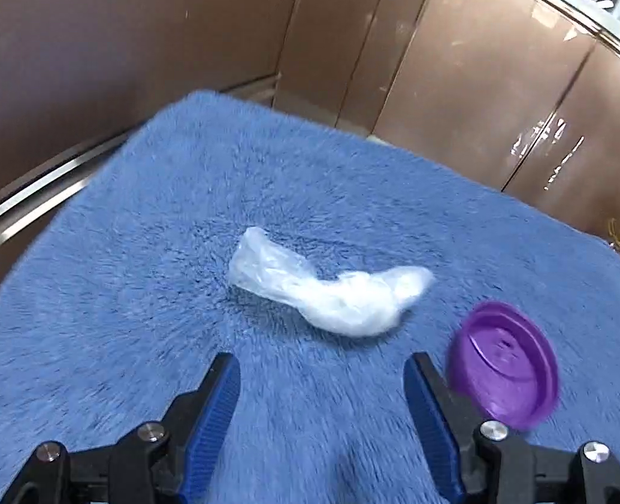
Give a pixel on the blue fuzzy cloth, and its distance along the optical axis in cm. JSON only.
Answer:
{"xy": [148, 316], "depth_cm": 18.0}

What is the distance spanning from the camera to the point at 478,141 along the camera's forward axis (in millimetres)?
965

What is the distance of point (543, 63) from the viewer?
0.73 metres

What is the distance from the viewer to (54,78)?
9.17 inches

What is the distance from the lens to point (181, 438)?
2.96 inches

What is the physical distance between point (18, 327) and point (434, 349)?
243 mm

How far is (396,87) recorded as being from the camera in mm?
1012

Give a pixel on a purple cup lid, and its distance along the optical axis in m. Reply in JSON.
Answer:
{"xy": [504, 362], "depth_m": 0.207}

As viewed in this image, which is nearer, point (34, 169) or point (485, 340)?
point (485, 340)

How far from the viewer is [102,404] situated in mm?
143

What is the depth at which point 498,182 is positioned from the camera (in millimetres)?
994

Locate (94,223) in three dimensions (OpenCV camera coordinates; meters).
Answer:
(-0.140, -0.019, 0.209)

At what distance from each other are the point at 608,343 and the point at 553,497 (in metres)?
0.29

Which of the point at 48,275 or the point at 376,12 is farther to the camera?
the point at 376,12

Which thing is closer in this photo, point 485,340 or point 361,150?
point 485,340

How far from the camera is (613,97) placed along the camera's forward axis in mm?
652

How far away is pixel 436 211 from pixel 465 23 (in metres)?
0.82

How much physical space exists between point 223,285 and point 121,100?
0.25 m

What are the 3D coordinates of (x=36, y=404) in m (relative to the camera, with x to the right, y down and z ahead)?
(-0.133, 0.072, 0.130)

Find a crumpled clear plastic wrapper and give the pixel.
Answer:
[328, 288]
